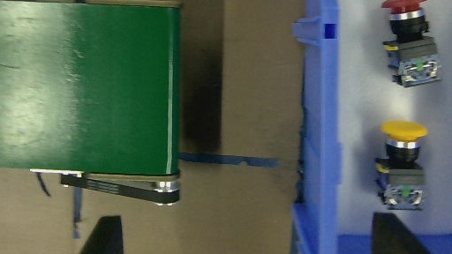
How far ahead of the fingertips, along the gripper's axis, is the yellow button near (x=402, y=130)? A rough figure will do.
The yellow button near (x=402, y=130): 24 centimetres.
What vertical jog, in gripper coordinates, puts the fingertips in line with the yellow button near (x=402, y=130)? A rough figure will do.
Move the gripper 2 centimetres down.
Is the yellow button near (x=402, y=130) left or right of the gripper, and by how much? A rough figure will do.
17 centimetres right, more or less.
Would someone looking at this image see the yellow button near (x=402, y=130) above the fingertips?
Yes.
